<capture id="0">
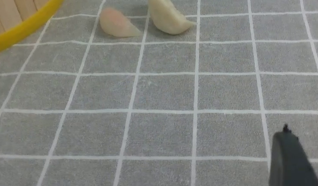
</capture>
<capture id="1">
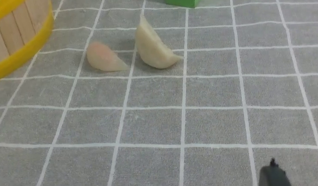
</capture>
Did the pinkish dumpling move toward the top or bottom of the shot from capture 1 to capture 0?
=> top
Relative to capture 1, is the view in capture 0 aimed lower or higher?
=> lower
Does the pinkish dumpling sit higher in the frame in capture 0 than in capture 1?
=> yes
